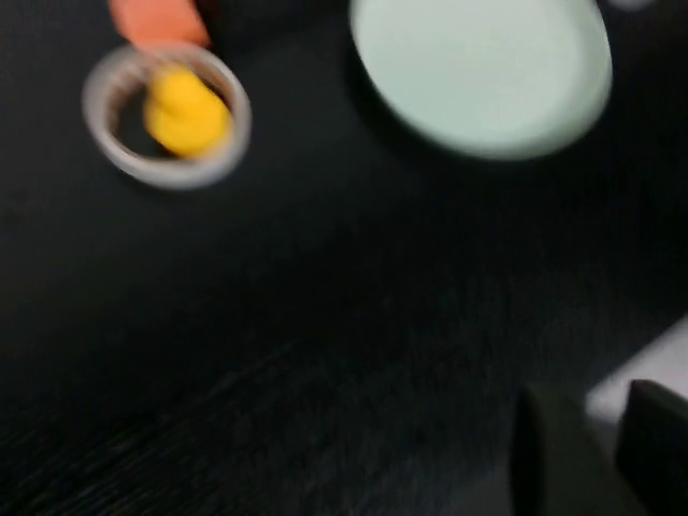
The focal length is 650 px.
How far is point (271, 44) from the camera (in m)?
0.462
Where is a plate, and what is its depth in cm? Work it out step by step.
Location: (484, 70)
Endpoints: (370, 80), (612, 80)
Span in pixels = 612 − 370 = 242 px
Physical span ≈ 18.6 cm
Depth = focal length × physical span ÷ span in pixels = 650 × 18.6 ÷ 242 = 50.0 cm
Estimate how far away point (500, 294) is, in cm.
42.3
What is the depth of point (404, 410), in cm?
39.0
